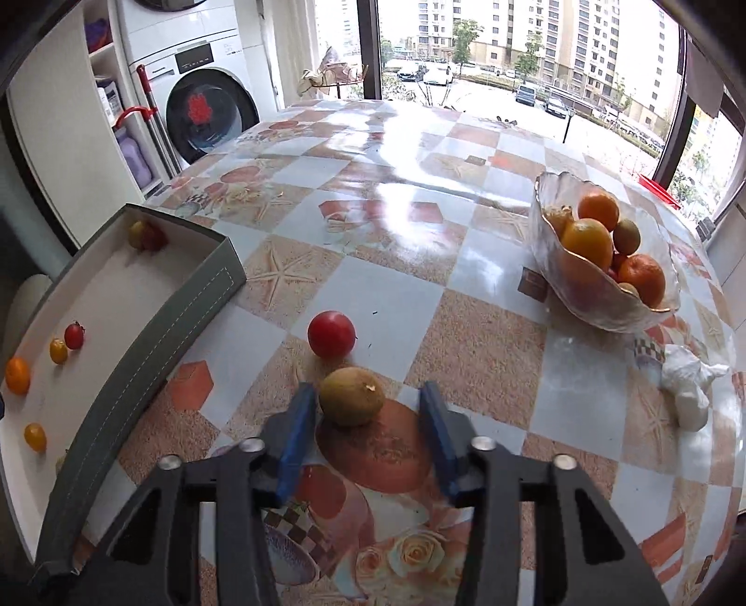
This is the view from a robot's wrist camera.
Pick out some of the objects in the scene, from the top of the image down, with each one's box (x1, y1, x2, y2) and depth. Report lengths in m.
- glass fruit bowl: [529, 172, 680, 333]; 0.116 m
- orange fruit: [561, 218, 613, 272]; 0.112 m
- red cherry tomato: [308, 310, 356, 358]; 0.126 m
- red cherry tomato: [295, 465, 346, 519]; 0.104 m

